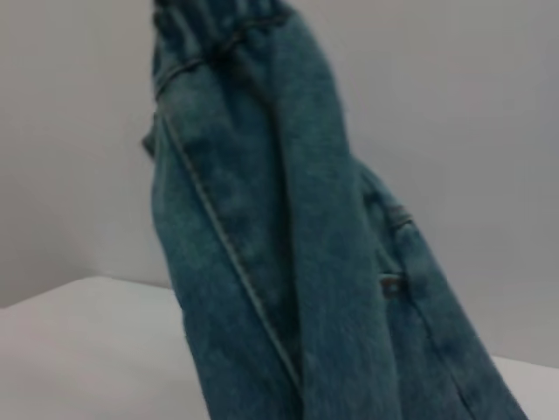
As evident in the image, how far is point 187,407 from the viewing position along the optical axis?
1.313 ft

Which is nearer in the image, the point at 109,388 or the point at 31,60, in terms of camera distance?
the point at 109,388

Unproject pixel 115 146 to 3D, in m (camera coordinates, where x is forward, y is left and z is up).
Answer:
(0.570, 0.182, 0.070)

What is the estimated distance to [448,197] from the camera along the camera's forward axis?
0.37 m

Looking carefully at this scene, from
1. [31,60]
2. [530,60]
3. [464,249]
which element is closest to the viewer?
[530,60]

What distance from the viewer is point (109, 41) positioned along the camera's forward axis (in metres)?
0.51

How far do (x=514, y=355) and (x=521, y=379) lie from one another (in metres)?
0.02

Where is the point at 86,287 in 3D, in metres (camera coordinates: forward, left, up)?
(0.697, 0.261, -0.099)

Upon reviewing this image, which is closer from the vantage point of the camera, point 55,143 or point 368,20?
point 368,20

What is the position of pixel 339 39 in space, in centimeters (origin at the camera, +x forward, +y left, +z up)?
(36.1, -3.6, 11.6)

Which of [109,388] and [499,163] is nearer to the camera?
[499,163]

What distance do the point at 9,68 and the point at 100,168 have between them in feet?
0.49

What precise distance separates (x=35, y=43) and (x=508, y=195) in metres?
0.49

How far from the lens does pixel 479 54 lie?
321 millimetres

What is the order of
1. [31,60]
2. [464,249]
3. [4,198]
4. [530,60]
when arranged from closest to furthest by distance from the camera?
[530,60]
[464,249]
[31,60]
[4,198]

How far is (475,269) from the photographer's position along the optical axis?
380 millimetres

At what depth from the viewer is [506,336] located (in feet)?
1.28

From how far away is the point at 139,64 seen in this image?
0.51 meters

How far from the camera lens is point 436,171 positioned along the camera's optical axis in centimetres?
36.5

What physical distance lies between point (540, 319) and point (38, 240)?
2.010 ft

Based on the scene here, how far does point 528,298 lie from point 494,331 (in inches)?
1.58

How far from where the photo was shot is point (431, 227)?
38.5 centimetres

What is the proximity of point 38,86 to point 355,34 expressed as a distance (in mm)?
394
